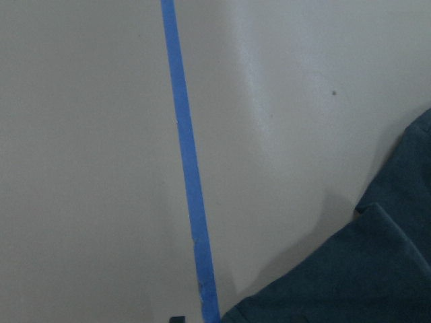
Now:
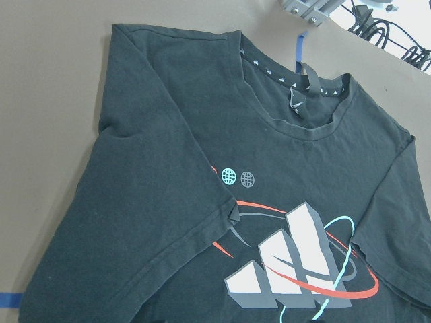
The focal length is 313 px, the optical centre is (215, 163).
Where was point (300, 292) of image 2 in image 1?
out of view
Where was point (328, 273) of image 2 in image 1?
out of view
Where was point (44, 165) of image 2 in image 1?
out of view
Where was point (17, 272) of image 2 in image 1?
out of view
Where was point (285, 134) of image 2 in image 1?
out of view
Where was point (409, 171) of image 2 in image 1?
out of view
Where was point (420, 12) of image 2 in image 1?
out of view
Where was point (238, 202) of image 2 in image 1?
out of view
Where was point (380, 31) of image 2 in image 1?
out of view
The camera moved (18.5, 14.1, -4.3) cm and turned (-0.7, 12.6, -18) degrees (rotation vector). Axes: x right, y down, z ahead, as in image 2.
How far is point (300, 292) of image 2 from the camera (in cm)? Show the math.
Match in image 1: out of view, so can't triangulate
Depth ~ 33.7 cm
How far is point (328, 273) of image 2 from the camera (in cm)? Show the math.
Match in image 1: out of view, so can't triangulate
Depth ~ 36.1 cm
